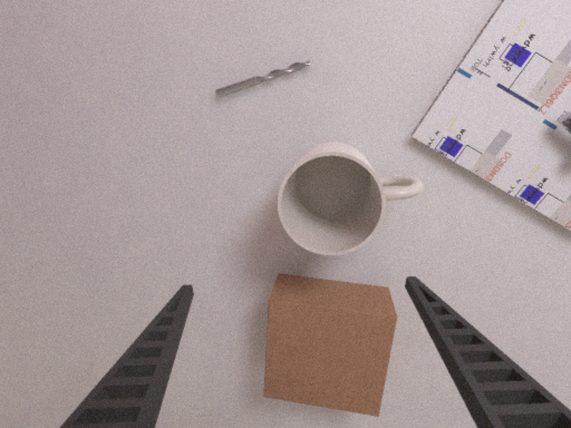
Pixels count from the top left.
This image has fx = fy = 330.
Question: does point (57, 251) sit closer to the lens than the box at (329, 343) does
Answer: no

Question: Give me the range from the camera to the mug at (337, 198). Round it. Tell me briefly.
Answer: Depth: 36 cm.

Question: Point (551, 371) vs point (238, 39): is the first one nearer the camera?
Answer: no

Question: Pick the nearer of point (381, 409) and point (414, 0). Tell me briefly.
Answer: Looks like point (414, 0).

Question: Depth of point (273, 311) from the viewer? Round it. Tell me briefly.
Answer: Approximately 34 cm.

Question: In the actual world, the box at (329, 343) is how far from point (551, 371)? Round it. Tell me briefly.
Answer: approx 27 cm

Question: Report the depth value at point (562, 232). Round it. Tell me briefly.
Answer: Somewhere near 34 cm.

